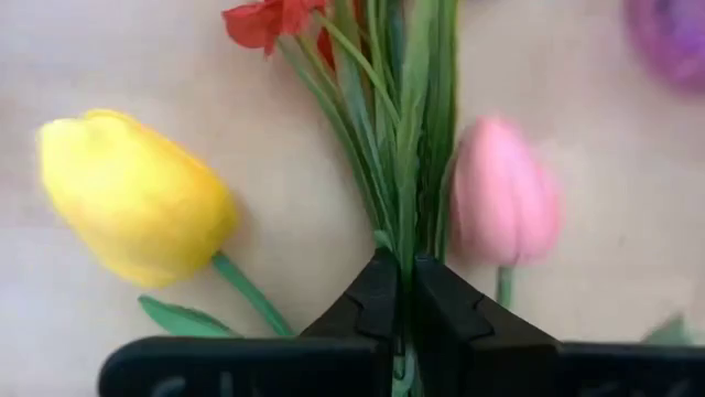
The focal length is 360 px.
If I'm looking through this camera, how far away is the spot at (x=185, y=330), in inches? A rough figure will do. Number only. 4
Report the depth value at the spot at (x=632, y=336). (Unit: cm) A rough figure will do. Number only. 13
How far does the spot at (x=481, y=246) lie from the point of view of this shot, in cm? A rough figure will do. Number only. 12
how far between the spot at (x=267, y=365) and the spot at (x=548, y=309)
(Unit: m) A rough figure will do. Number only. 0.12
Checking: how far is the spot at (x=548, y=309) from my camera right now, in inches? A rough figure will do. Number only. 5
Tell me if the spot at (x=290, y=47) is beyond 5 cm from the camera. yes
